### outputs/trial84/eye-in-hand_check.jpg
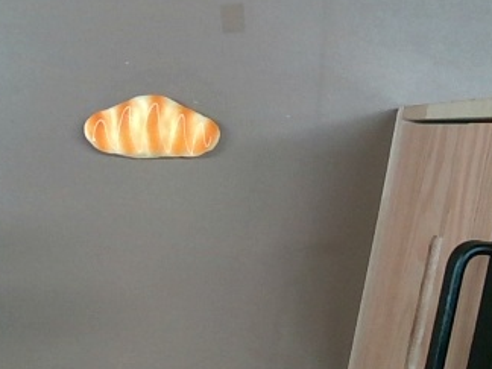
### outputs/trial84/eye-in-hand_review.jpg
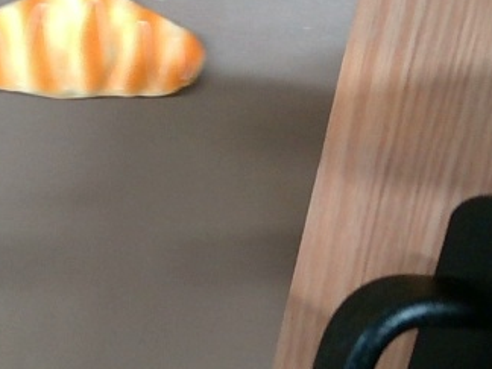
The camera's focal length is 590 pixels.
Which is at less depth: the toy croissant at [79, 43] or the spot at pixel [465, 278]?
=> the spot at pixel [465, 278]
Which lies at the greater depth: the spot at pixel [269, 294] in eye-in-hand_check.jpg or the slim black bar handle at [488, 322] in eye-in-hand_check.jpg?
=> the spot at pixel [269, 294] in eye-in-hand_check.jpg
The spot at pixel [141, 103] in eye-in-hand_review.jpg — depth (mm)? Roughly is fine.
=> 357 mm
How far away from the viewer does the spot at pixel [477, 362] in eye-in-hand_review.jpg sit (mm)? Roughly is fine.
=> 140 mm
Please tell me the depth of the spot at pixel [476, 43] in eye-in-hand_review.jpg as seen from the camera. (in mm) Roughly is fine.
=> 157 mm
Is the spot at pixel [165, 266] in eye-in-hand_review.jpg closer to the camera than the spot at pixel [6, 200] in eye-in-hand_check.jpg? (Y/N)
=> Y
